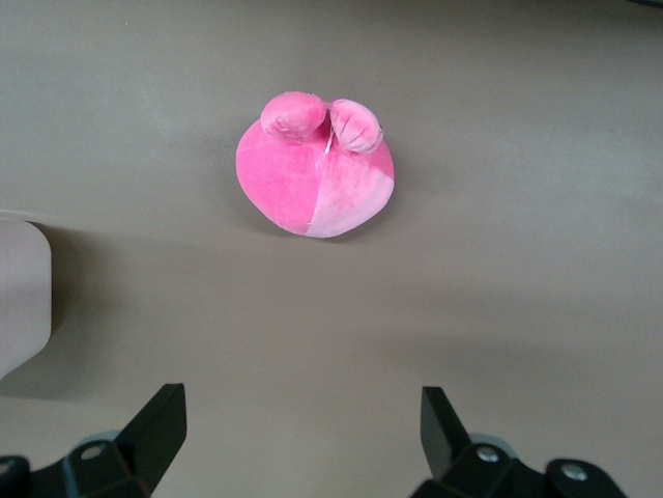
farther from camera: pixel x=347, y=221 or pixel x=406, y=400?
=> pixel x=406, y=400
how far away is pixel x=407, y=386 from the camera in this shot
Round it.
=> 0.59 m
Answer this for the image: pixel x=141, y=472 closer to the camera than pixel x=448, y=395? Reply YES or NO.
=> YES
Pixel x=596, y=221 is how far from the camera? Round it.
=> 0.56 m
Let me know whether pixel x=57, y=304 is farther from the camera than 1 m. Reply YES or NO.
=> NO
